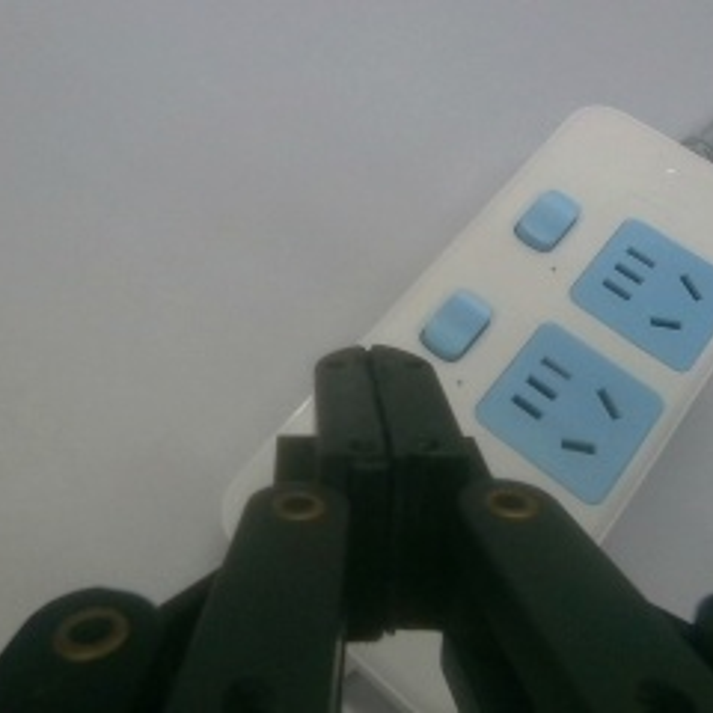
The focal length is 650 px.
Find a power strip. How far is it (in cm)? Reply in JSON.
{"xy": [515, 357], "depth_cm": 15.7}
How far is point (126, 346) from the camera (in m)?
0.190
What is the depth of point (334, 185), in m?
0.215
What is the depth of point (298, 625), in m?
0.055
